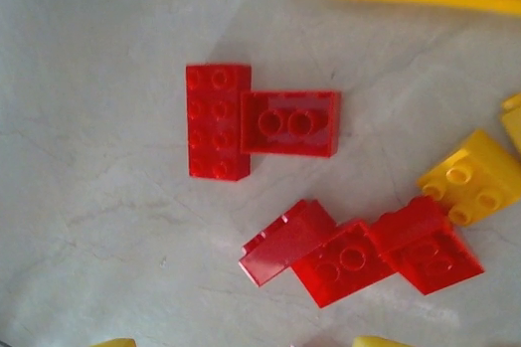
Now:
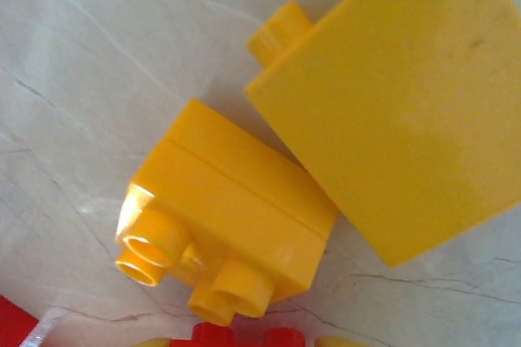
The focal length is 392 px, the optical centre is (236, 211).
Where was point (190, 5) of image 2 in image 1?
[476, 87]
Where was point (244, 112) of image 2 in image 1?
[486, 129]
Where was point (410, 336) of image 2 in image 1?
out of view
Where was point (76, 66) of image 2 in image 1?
[417, 103]
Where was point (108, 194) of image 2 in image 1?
[409, 159]
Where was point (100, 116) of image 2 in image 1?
[419, 124]
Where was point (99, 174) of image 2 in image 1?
[407, 149]
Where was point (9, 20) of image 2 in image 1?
[396, 84]
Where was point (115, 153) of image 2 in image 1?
[419, 140]
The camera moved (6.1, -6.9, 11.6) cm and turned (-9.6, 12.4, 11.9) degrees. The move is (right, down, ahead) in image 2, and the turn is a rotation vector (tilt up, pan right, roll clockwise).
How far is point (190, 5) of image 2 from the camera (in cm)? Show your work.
Same point in image 1: (476, 87)
Lens distortion: small
Corrected for the turn = (476, 87) rotated by (9.6, -12.4, -11.9) degrees = (350, -12)
Shift in x = 350 − 190 = 160 px
Pixels from centre = 350 − 236 = 114 px
Depth = (focal length × move right − pixels from centre × move ahead) ÷ shift = (392 × 6.1 − 114 × 11.6) ÷ 160 = (2391.2 − 1322.4) ÷ 160 = 1068.8 ÷ 160 = 6.7 cm
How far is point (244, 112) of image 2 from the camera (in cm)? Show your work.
Same point in image 1: (486, 129)
Lens distortion: small
Corrected for the turn = (486, 129) rotated by (9.6, -12.4, -11.9) degrees = (364, 30)
Shift in x = 364 − 244 = 120 px
Pixels from centre = 364 − 236 = 128 px
Depth = (focal length × move right − pixels from centre × move ahead) ÷ shift = (392 × 6.1 − 128 × 11.6) ÷ 120 = (2391.2 − 1484.8) ÷ 120 = 906.4 ÷ 120 = 7.6 cm
